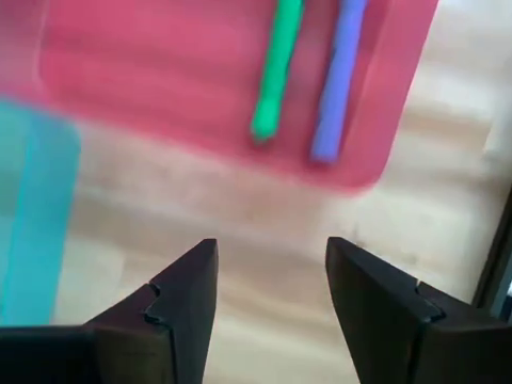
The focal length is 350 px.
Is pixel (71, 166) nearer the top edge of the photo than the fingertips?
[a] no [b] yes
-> b
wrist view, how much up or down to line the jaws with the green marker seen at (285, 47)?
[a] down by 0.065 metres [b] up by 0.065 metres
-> b
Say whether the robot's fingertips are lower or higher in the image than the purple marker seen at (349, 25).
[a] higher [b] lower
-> b
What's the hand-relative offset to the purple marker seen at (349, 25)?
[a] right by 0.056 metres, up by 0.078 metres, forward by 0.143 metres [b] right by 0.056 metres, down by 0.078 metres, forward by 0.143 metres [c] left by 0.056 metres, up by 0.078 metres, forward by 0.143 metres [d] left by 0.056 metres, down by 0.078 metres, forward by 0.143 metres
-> a
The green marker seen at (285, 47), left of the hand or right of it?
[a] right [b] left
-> a
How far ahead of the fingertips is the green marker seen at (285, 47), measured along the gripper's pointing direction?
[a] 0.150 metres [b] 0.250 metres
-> a
